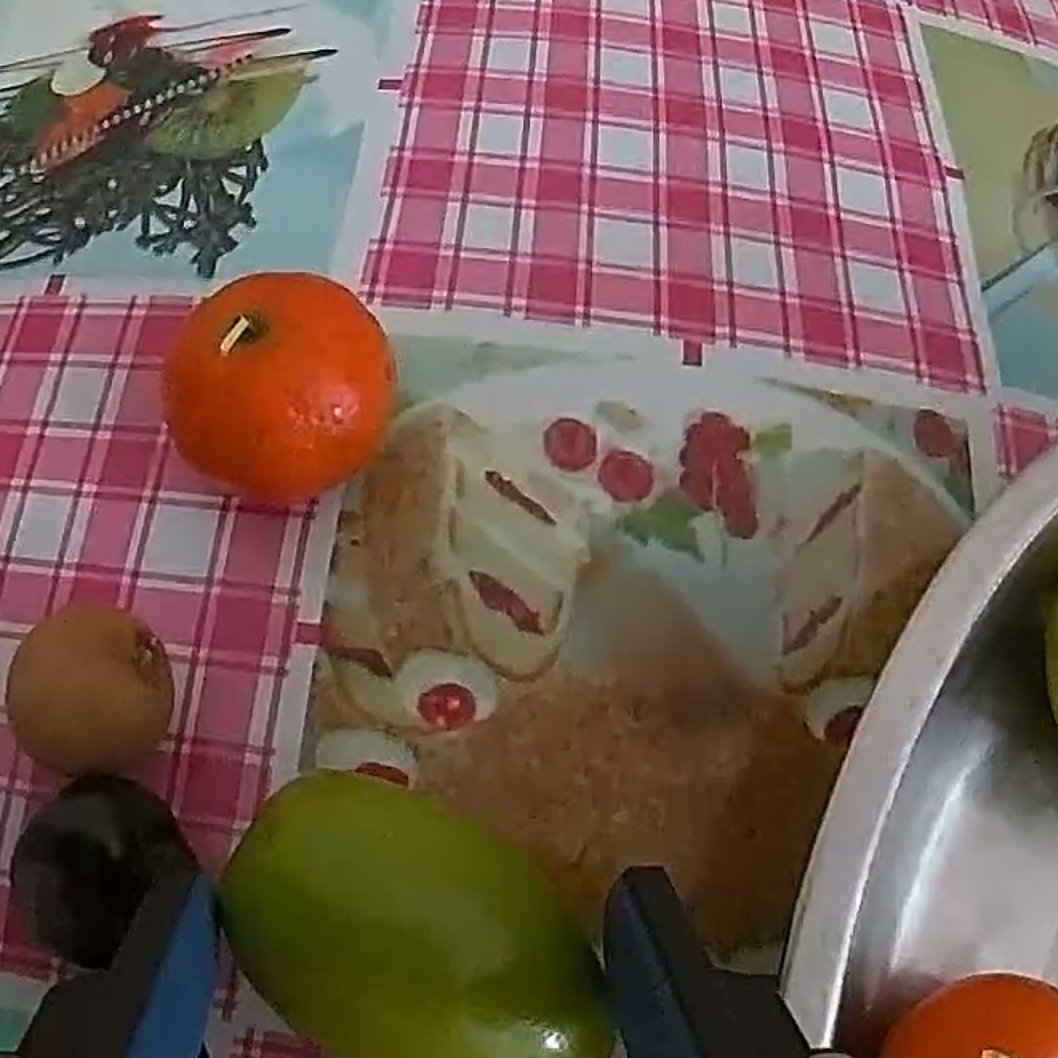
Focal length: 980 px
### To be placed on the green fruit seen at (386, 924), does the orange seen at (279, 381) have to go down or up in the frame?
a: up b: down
b

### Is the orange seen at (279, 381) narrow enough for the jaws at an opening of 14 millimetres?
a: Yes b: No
b

